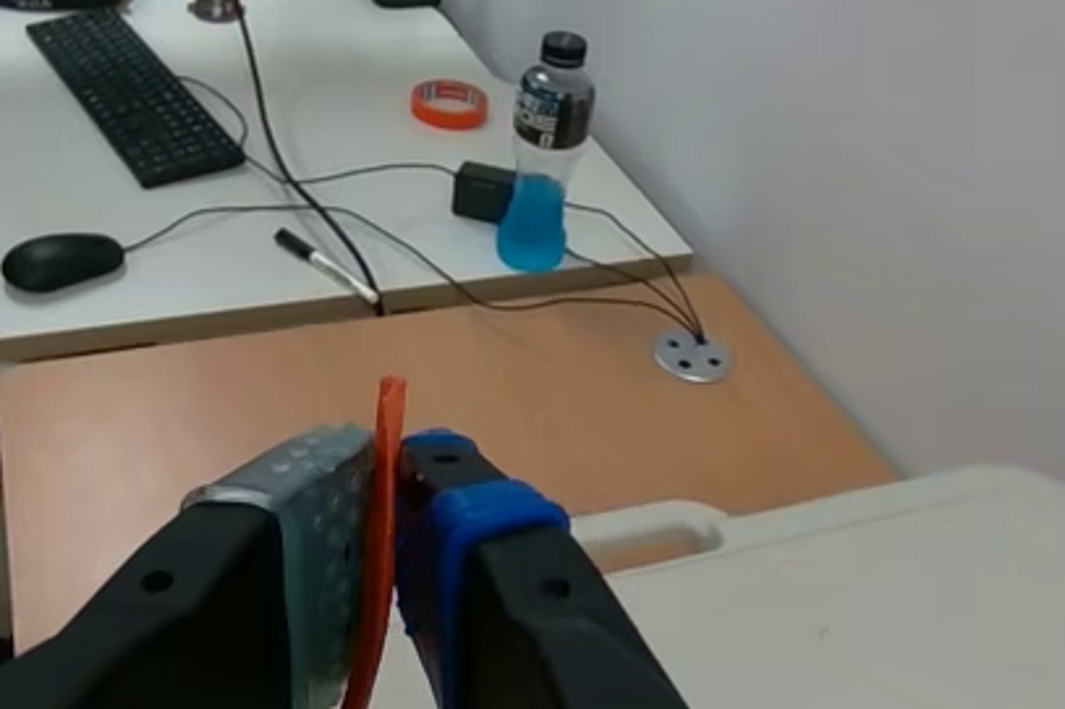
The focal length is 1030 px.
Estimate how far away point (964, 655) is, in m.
0.464
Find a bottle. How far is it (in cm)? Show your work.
Pixel: (556, 95)
Edges: (525, 271), (569, 32)
Apparent size = √((569 − 525)² + (271 − 32)²) = 243 px
Real size ≈ 22.4 cm
Distance = focal length × real size ÷ apparent size = 1030 × 22.4 ÷ 243 = 94.9 cm
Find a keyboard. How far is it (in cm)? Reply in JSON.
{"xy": [171, 142], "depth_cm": 105.8}
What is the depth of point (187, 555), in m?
0.091
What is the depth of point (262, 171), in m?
1.063
